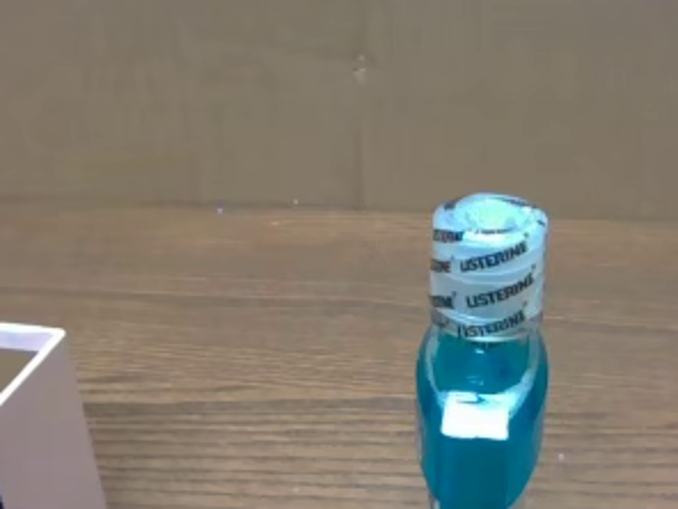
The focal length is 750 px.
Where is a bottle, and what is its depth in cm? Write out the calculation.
Location: (482, 351)
Opposite edges: (417, 425), (541, 427)
Size in the image = √((541 - 417)² + (427 - 425)²) = 124 px
True size ≈ 3.4 cm
Distance from the camera = focal length × true size / size in the image = 750 × 3.4 / 124 = 20.6 cm
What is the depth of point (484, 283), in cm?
19.0
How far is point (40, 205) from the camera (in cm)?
67.6
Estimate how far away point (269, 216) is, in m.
0.64
